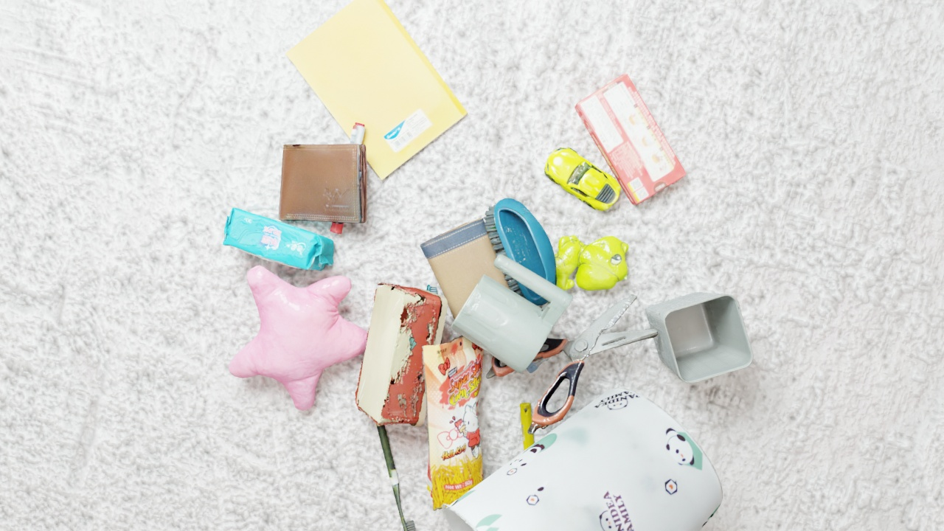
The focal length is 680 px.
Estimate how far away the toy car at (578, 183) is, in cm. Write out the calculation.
Endpoints: (548, 156), (616, 201)
True span: about 10.5 cm
Span in pixels = sqrt((616 - 548)^2 + (201 - 156)^2) = 82 px
Distance = focal length * true span / span in pixels = 680 * 10.5 / 82 = 87.1 cm
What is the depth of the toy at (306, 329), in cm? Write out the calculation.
Endpoints: (332, 276), (306, 410)
True span: about 17.5 cm
Span in pixels = sqrt((332 - 306)^2 + (410 - 276)^2) = 136 px
Distance = focal length * true span / span in pixels = 680 * 17.5 / 136 = 87.5 cm
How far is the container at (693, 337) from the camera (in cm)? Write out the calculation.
Endpoints: (657, 350), (743, 323)
True span: about 11.2 cm
Span in pixels = sqrt((743 - 657)^2 + (350 - 323)^2) = 90 px
Distance = focal length * true span / span in pixels = 680 * 11.2 / 90 = 84.6 cm
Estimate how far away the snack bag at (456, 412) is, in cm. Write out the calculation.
Endpoints: (452, 339), (460, 497)
True span: about 19.9 cm
Span in pixels = sqrt((460 - 452)^2 + (497 - 339)^2) = 158 px
Distance = focal length * true span / span in pixels = 680 * 19.9 / 158 = 85.6 cm
